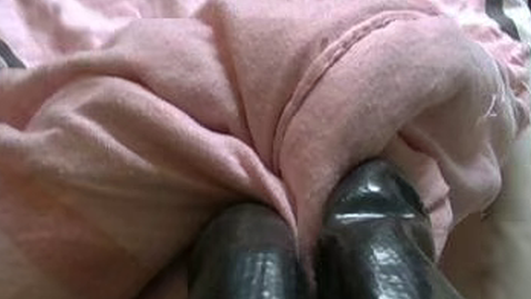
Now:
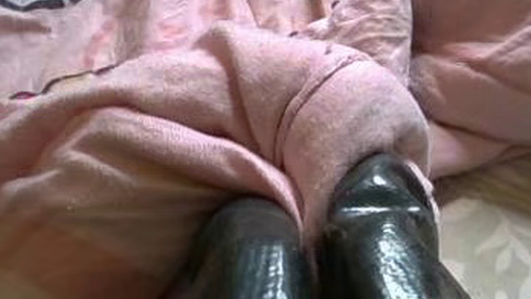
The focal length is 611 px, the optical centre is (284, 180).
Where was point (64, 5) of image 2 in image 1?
out of view
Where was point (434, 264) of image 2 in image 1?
on the gripper
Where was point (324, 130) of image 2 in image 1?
moved
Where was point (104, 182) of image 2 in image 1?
moved
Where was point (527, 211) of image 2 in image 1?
out of view
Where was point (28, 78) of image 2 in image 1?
out of view
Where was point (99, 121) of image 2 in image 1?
moved
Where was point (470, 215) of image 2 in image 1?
out of view
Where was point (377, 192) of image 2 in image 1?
on the gripper
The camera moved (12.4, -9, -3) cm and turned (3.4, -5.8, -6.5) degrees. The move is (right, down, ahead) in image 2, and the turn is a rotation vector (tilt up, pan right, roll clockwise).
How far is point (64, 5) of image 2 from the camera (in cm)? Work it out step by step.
Match in image 1: out of view, so can't triangulate
Depth by eye ≈ 61.1 cm
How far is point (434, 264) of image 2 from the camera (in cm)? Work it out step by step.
Match in image 1: it moves with the camera, so can't triangulate
Depth by eye ≈ 6.8 cm
